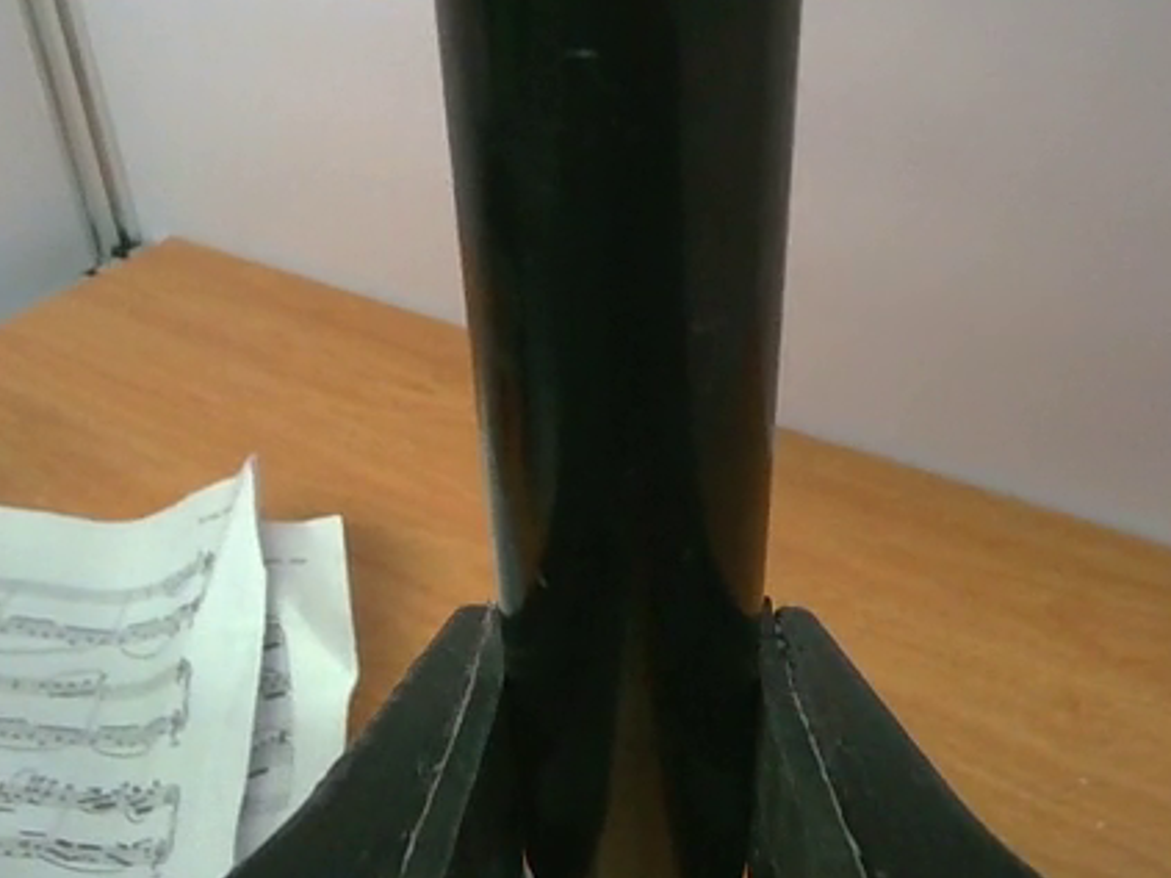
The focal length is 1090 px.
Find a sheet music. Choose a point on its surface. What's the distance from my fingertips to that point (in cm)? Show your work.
Where the fingertips would meet: pixel (630, 669), depth ≈ 9.5 cm
Sheet music: pixel (294, 740), depth ≈ 42.1 cm
Forward = object depth − fingertip depth = 42.1 − 9.5 = 32.6 cm
Right of the fingertips ≈ -12.8 cm
Down from the fingertips ≈ 14.4 cm
Distance = √(forward² + right² + down²) = √(32.6² + (-12.8)² + 14.4²) = 37.9 cm
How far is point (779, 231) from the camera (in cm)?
6.7
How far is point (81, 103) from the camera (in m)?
0.809
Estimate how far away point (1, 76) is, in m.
0.767
